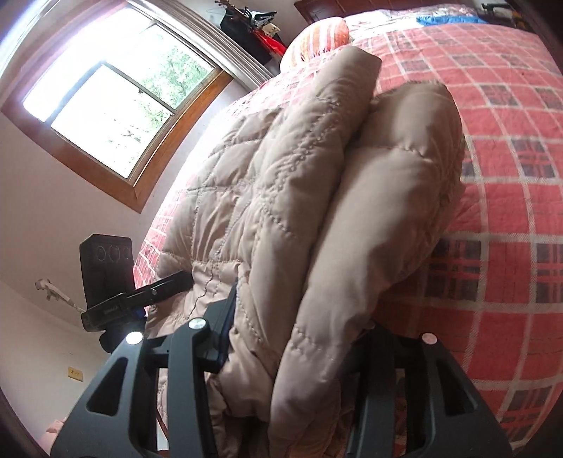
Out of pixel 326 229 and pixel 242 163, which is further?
pixel 242 163

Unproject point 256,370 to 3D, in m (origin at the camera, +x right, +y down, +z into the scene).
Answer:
(-0.010, 0.055, 0.070)

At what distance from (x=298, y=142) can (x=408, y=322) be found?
0.341 ft

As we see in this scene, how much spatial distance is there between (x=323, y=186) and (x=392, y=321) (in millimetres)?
83

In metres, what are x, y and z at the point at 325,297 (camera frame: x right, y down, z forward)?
(0.014, 0.022, 0.065)

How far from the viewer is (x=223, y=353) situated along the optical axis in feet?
0.238

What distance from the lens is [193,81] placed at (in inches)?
60.83

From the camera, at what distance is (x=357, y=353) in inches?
2.76

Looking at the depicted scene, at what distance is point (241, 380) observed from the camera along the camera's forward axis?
6.7 cm

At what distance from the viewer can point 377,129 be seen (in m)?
0.073

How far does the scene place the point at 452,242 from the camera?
0.304 ft

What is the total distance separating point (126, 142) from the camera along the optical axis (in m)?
1.230

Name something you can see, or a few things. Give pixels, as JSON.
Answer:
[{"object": "orange striped pillow", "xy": [317, 35]}, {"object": "wood-framed window", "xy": [116, 95]}]

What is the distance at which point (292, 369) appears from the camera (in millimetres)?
64

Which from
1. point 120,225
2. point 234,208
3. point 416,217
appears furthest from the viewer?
point 120,225

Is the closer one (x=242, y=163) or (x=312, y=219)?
(x=312, y=219)

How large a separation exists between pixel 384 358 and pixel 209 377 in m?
0.068

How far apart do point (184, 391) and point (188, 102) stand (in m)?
1.990
